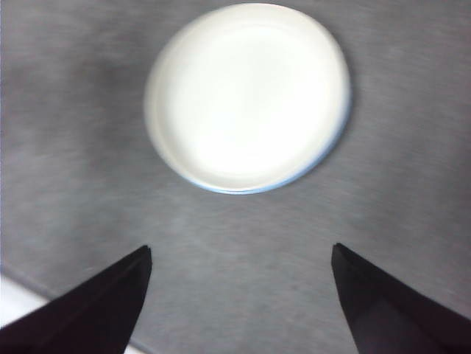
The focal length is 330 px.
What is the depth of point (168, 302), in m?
0.334
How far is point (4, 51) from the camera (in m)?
0.486
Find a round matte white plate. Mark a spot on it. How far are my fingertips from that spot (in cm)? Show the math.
Where the fingertips would meet: at (244, 255), depth ≈ 12.3 cm
Round matte white plate: at (246, 101), depth ≈ 36.4 cm
Ahead = object depth - fingertip depth = 36.4 - 12.3 = 24.1 cm
Right of the fingertips ≈ 0.4 cm
Down from the fingertips ≈ -11.1 cm
Straight-line distance = sqrt(ahead^2 + right^2 + down^2) = sqrt(24.1^2 + 0.4^2 + (-11.1)^2) = 26.5 cm
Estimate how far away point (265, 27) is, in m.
0.372
